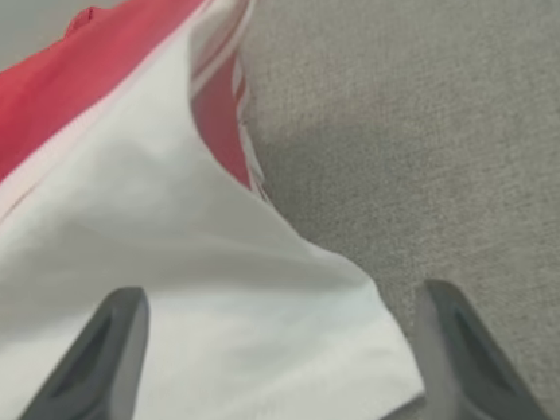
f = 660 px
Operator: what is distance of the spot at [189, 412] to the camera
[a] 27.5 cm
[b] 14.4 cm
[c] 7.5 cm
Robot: [b]
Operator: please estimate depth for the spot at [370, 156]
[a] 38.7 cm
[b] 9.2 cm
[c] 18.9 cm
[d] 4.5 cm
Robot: [c]
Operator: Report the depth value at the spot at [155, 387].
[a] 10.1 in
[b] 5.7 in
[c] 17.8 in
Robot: [b]
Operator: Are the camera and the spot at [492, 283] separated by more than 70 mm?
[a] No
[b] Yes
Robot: [b]
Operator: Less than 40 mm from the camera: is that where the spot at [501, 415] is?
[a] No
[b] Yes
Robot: [a]
